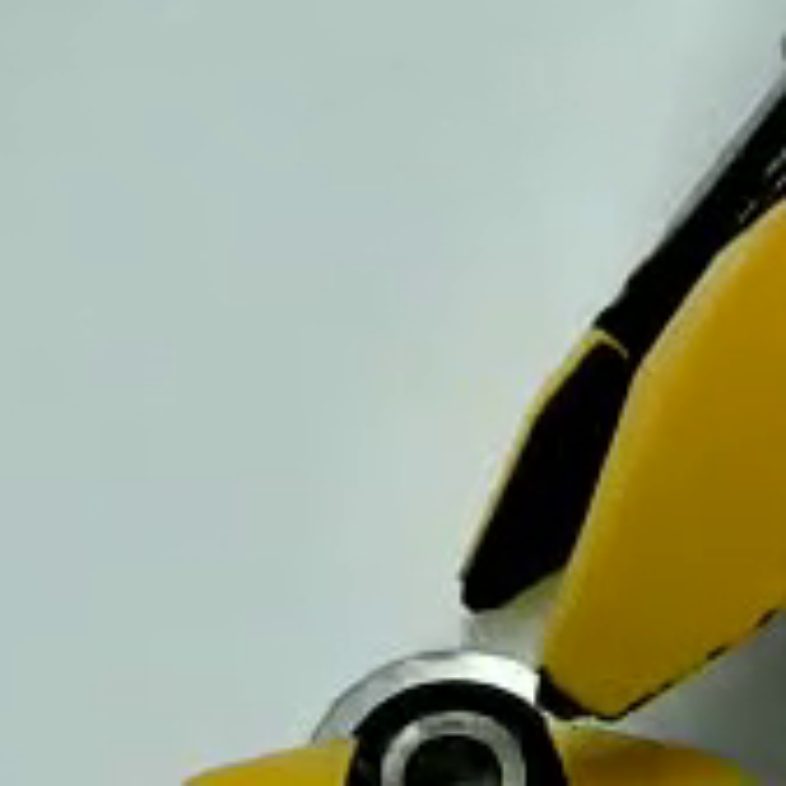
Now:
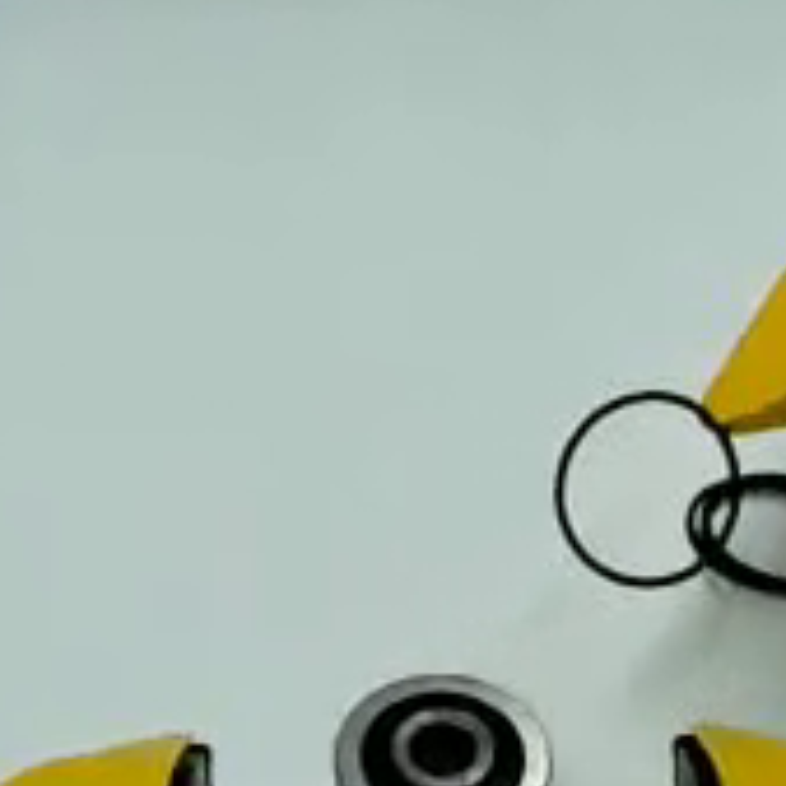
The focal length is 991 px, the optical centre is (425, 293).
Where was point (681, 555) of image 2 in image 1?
hidden
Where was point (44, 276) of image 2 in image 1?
out of view
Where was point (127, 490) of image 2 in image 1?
out of view
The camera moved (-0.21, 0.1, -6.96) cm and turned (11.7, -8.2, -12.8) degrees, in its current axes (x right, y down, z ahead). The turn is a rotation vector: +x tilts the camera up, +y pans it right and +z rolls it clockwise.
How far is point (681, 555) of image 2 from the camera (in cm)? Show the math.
In image 1: hidden, so can't triangulate
Estimated depth ≈ 24.4 cm
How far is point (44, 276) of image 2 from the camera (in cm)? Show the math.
In image 1: out of view, so can't triangulate
Estimated depth ≈ 35.6 cm
